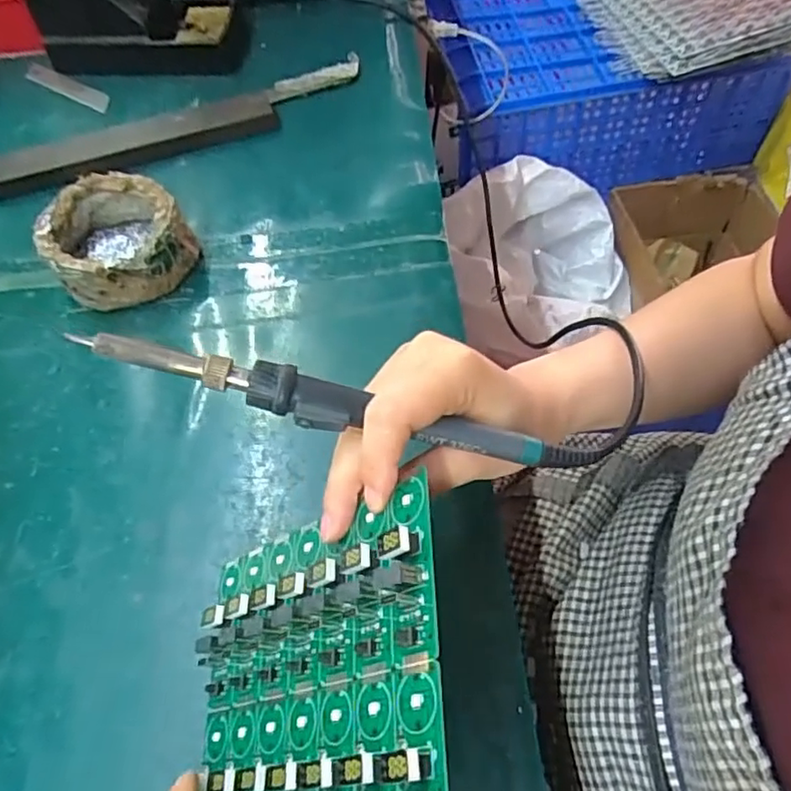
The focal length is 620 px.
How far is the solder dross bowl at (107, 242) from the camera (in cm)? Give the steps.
Edge pixels: (53, 272), (176, 200)
Physical size ≈ 9.2 cm
Apparent size = √((176 − 53)² + (272 − 200)²) = 143 px
Depth = focal length × physical size / apparent size = 620 × 9.2 / 143 = 39.9 cm
